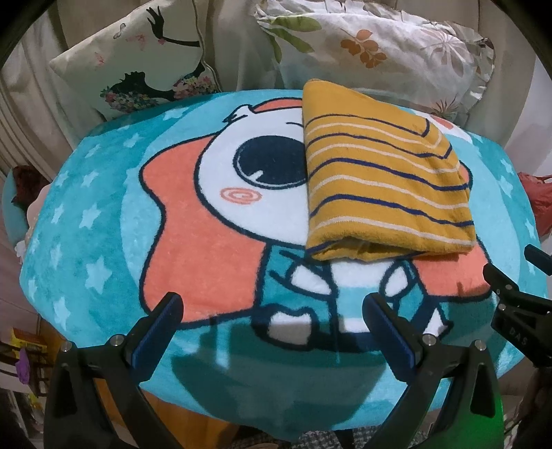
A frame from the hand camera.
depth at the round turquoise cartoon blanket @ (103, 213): 24 cm
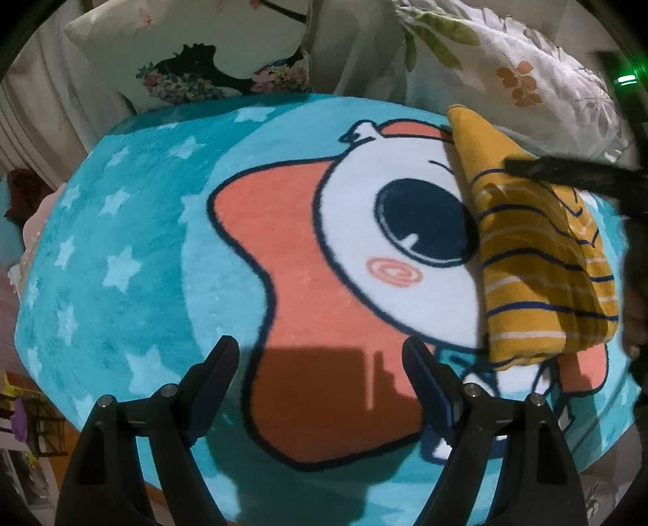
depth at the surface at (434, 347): 16 cm
